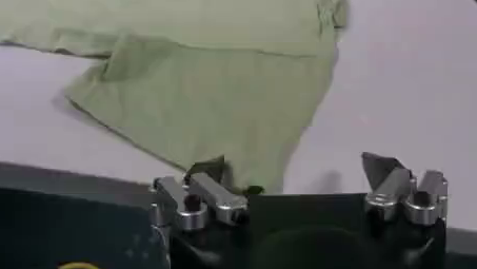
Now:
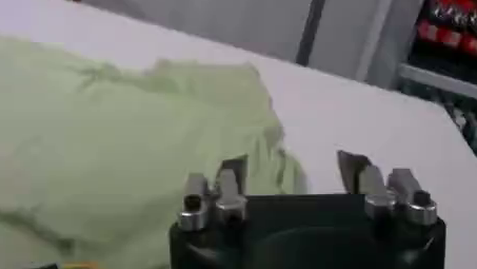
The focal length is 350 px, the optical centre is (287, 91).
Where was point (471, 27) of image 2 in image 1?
out of view
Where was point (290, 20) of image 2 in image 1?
out of view
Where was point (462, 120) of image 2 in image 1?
hidden
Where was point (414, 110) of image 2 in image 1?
out of view
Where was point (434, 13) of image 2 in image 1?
out of view
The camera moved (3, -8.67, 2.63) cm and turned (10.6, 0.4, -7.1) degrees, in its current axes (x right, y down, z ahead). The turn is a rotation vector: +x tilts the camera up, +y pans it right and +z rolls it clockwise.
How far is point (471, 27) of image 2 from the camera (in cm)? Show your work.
In image 1: out of view, so can't triangulate
Depth ≈ 104.6 cm
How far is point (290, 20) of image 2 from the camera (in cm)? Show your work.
In image 1: out of view, so can't triangulate
Depth ≈ 174.1 cm
